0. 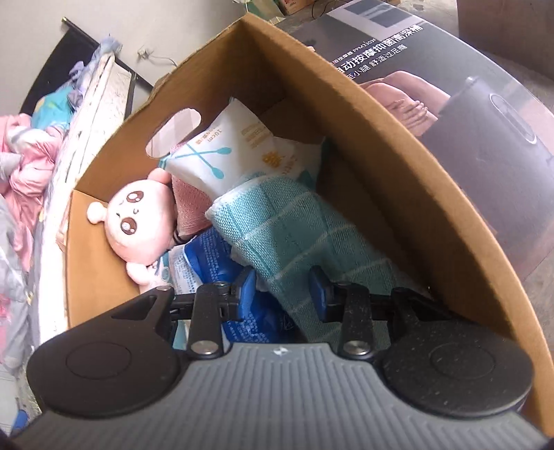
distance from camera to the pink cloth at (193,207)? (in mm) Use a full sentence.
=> The distance between the lens and the pink cloth at (193,207) is 225 mm.
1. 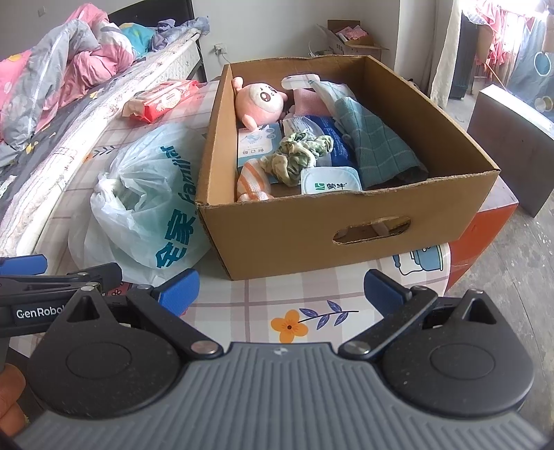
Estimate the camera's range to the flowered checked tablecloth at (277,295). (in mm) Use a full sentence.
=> The depth of the flowered checked tablecloth at (277,295) is 271 mm.
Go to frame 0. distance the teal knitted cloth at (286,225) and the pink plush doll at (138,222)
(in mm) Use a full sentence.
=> The estimated distance from the pink plush doll at (138,222) to the teal knitted cloth at (286,225) is 172 mm.
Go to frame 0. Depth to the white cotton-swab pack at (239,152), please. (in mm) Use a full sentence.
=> The white cotton-swab pack at (239,152) appears at a camera distance of 198 mm.
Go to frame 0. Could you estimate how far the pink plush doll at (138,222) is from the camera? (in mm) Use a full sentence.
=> Looking through the camera, the pink plush doll at (138,222) is about 240 mm away.
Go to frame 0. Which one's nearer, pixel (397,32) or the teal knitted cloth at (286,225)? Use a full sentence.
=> In the depth comparison of pixel (397,32) and the teal knitted cloth at (286,225), the closer one is the teal knitted cloth at (286,225).
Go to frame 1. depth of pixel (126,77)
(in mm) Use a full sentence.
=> The scene depth at pixel (126,77) is 838 mm.
